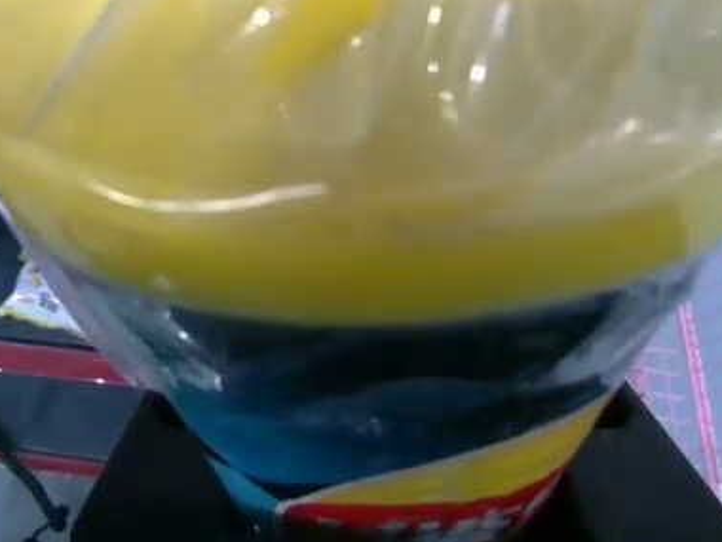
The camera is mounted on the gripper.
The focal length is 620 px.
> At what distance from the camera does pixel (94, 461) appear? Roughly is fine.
Approximately 1010 mm
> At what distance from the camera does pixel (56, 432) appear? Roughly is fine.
Approximately 1010 mm
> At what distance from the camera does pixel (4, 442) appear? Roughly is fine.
Approximately 1002 mm
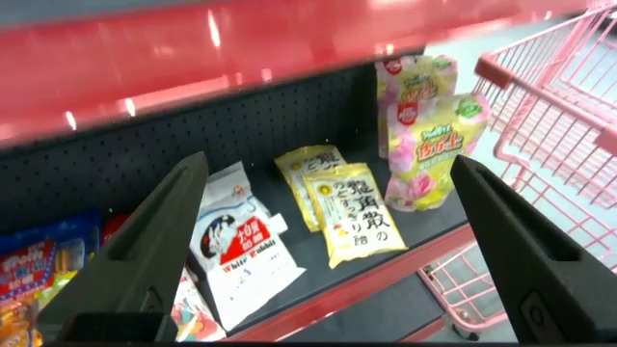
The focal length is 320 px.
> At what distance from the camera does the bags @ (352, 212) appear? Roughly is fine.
Approximately 540 mm
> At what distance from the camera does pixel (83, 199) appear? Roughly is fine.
Approximately 514 mm
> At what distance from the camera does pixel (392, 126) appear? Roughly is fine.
Approximately 481 mm
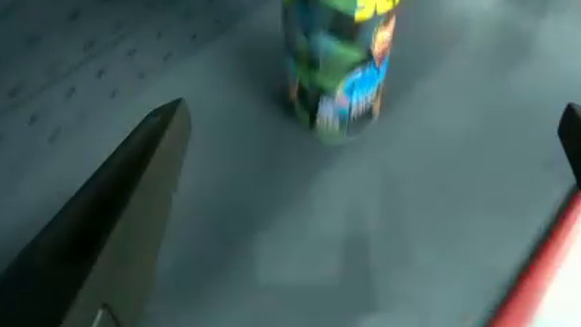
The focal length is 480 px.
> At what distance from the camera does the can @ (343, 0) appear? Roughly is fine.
Approximately 231 mm
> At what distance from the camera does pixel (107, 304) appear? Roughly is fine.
Approximately 87 mm
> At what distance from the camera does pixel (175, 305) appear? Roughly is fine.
Approximately 294 mm
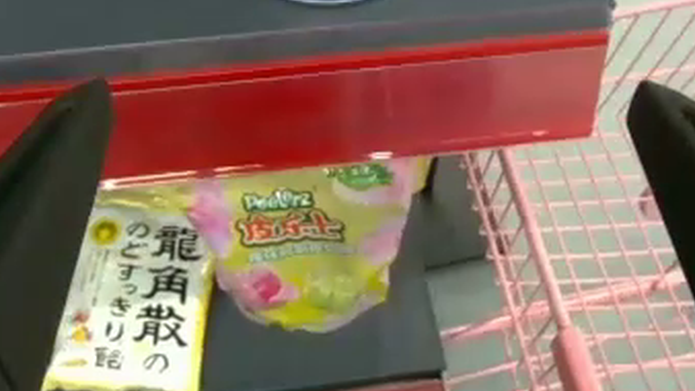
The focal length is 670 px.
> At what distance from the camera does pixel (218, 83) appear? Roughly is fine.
Approximately 207 mm
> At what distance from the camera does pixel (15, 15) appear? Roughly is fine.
Approximately 209 mm
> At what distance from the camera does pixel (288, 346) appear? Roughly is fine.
Approximately 584 mm
